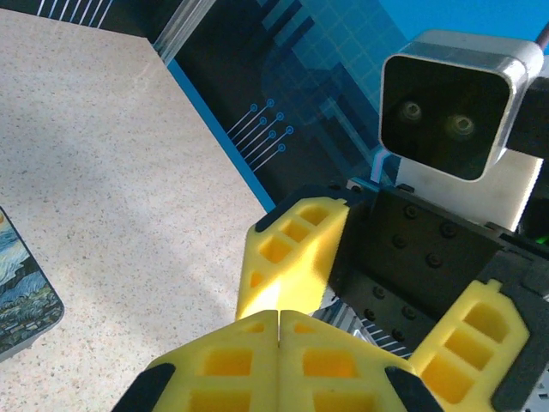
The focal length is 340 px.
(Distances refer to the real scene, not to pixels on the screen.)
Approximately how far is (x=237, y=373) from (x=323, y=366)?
1.9 cm

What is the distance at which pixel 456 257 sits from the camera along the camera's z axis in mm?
132

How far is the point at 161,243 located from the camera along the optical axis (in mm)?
494

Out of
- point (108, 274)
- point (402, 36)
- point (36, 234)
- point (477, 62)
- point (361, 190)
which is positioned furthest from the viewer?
point (402, 36)

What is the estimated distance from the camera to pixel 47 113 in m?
0.47

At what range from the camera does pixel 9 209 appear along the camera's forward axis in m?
0.37

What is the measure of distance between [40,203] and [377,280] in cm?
41.0

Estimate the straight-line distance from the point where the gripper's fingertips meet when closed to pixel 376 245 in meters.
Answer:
0.08

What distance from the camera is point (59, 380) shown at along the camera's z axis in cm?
32.4

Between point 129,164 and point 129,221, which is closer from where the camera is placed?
point 129,221

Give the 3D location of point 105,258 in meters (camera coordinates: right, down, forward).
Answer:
(-0.214, 0.067, 0.420)

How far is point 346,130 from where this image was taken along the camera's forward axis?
671mm

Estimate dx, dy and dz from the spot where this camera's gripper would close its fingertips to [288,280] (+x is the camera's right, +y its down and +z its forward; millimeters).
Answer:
(4, -6, 32)

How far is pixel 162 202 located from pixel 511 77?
1.672 feet

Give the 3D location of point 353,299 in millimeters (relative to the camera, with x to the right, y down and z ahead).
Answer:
(41, 48, 172)

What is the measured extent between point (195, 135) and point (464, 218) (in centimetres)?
62.3

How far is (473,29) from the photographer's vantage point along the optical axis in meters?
0.54

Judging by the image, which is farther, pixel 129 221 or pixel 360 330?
pixel 360 330

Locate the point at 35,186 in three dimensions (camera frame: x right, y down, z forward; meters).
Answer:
(-0.293, -0.023, 0.406)

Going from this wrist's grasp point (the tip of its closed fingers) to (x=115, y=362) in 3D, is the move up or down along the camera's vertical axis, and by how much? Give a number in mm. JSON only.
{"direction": "down", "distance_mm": 140}

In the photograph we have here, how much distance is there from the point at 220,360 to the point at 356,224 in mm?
98

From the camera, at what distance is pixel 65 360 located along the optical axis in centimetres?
33.6

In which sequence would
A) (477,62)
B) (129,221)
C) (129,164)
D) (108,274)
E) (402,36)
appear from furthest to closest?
(402,36) → (129,164) → (129,221) → (108,274) → (477,62)

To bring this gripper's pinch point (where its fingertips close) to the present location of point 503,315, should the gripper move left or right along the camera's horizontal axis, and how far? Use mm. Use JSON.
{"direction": "right", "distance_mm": 67}

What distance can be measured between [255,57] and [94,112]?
13.91 inches

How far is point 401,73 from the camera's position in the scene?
0.11 metres
